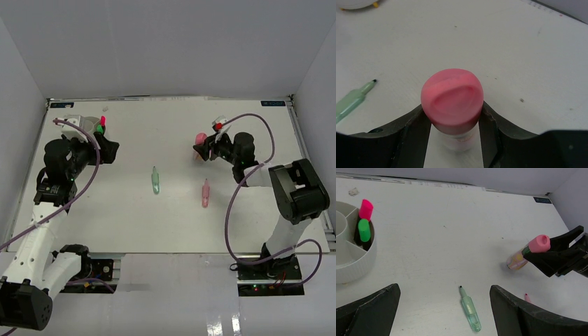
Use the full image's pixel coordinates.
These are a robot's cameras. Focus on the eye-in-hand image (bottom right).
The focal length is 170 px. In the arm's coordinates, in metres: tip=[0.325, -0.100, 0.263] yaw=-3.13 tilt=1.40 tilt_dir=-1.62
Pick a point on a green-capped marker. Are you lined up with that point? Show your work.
Green-capped marker: pixel (363, 230)
Spot straight below the gripper: (409, 329)
Offset right in the picture ≈ -0.109 m
Offset up in the picture ≈ 0.128 m
Picture right, in the arm's axes = (cos(yaw), sin(yaw)) = (cos(-3.13), sin(-3.13)) = (-1.000, -0.012)
Picture up, in the arm's axes = (-sin(yaw), cos(yaw)) = (0.012, -1.000)
Move = offset right × picture right + offset up × picture up = -0.109 × (-1.000, -0.012) + 0.128 × (0.012, -1.000) = (0.111, -0.127) m
Goal = tip + move = (0.325, -0.100) + (0.111, -0.127) = (0.436, -0.227) m
Distance to move = √(0.111² + (-0.127)²) = 0.169 m
Lined up (within 0.02 m)? 0.169 ≥ 0.02, so no
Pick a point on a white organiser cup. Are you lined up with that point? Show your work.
White organiser cup: pixel (347, 272)
Spot straight below the gripper: (409, 329)
Offset right in the picture ≈ -0.128 m
Offset up in the picture ≈ 0.078 m
Picture right, in the arm's axes = (cos(yaw), sin(yaw)) = (cos(-3.13), sin(-3.13)) = (-1.000, -0.012)
Picture up, in the arm's axes = (-sin(yaw), cos(yaw)) = (0.012, -1.000)
Move = offset right × picture right + offset up × picture up = -0.128 × (-1.000, -0.012) + 0.078 × (0.012, -1.000) = (0.129, -0.076) m
Goal = tip + move = (0.325, -0.100) + (0.129, -0.076) = (0.454, -0.176) m
Distance to move = √(0.129² + (-0.076)²) = 0.150 m
Lined up (within 0.02 m)? 0.150 ≥ 0.02, so no
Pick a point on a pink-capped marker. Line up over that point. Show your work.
Pink-capped marker: pixel (366, 209)
Spot straight below the gripper: (409, 329)
Offset right in the picture ≈ -0.116 m
Offset up in the picture ≈ 0.178 m
Picture right, in the arm's axes = (cos(yaw), sin(yaw)) = (cos(-3.13), sin(-3.13)) = (-1.000, -0.012)
Picture up, in the arm's axes = (-sin(yaw), cos(yaw)) = (0.012, -1.000)
Move = offset right × picture right + offset up × picture up = -0.116 × (-1.000, -0.012) + 0.178 × (0.012, -1.000) = (0.118, -0.177) m
Goal = tip + move = (0.325, -0.100) + (0.118, -0.177) = (0.443, -0.277) m
Distance to move = √(0.118² + (-0.177)²) = 0.213 m
Lined up before moving (within 0.02 m)? 0.213 ≥ 0.02, so no
